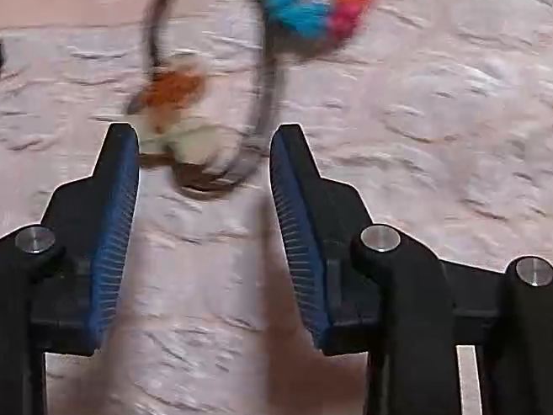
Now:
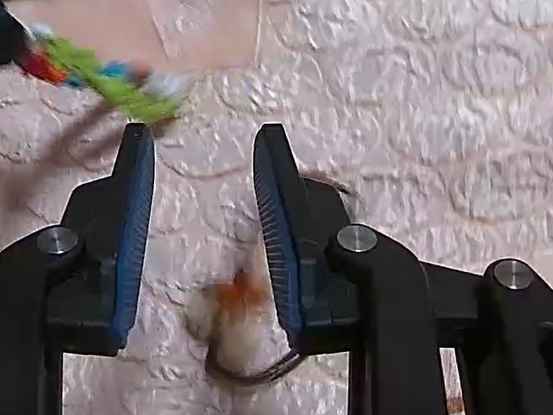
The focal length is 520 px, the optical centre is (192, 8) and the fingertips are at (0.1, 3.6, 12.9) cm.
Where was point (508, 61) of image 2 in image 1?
[528, 4]
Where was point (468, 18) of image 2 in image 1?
out of view
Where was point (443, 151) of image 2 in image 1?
[448, 124]
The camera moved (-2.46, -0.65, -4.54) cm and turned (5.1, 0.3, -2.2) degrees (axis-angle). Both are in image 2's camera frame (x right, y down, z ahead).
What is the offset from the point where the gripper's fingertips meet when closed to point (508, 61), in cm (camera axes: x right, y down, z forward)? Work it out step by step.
Match in image 1: (528, 4)
Lens distortion: too large to triangulate
Estimated depth ~ 18.1 cm
Right of the camera ~ 12.8 cm
Down from the camera ~ 2.1 cm
Offset = (right, down, depth) - fingertips = (12.8, 2.1, 18.1) - (0.1, 3.6, 12.9) = (12.7, -1.5, 5.2) cm
Between the fingers? no
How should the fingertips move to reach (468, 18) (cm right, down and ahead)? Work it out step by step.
Match in image 1: out of view, so can't triangulate
Estimated depth ~ 19.6 cm
Right of the camera ~ 11.6 cm
Down from the camera ~ 0.4 cm
Offset = (right, down, depth) - fingertips = (11.6, 0.4, 19.6) - (0.1, 3.6, 12.9) = (11.5, -3.2, 6.7) cm
Between the fingers? no
